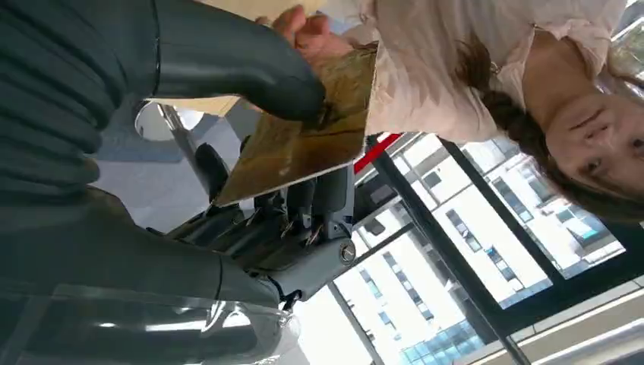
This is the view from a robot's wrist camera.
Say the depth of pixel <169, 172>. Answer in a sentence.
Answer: The z-distance from the camera to pixel <169, 172> is 208.7 cm.
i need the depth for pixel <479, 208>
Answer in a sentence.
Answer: From where the picture was taken, pixel <479, 208> is about 327.7 cm away.
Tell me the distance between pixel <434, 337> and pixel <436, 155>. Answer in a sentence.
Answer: The direct distance between pixel <434, 337> and pixel <436, 155> works out to 193.8 cm.
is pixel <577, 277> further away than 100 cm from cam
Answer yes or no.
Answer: yes
